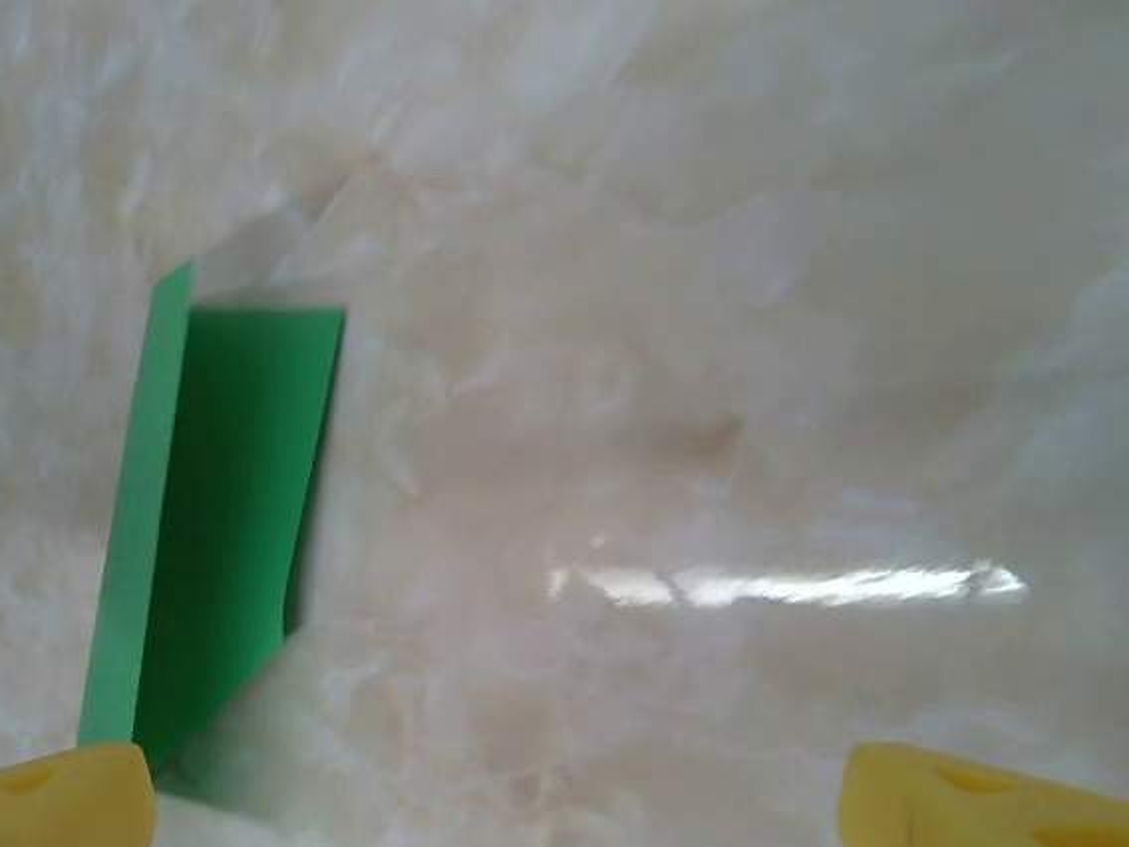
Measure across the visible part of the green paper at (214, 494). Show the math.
Actual size ≈ 15.3 cm
Endpoints: (166, 760), (248, 308)
Size in the image = √((248 - 166)² + (760 - 308)²) = 459 px
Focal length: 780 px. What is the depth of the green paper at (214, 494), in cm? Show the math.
Distance = focal length · actual size / size in the image = 780 · 15.3 / 459 = 26.0 cm
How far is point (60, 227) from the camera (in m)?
0.319
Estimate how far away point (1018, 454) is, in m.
0.129
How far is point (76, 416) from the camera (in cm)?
30.7
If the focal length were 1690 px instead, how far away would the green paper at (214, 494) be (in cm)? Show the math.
Distance = focal length · actual size / size in the image = 1690 · 15.3 / 459 = 56.3 cm
